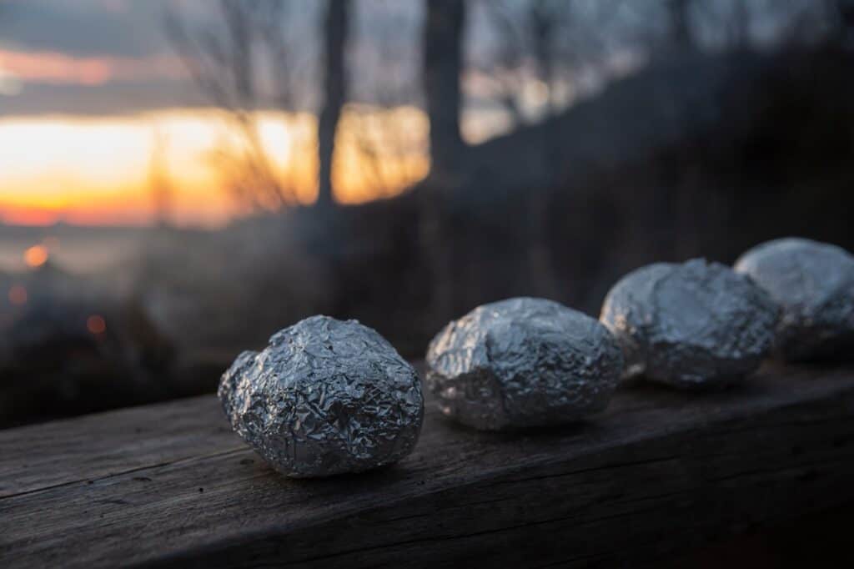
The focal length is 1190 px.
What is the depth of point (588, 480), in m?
0.570
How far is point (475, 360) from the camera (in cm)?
58.0
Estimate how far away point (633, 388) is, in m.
0.691
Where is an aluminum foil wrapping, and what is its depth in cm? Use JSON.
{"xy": [324, 400], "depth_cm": 51.5}
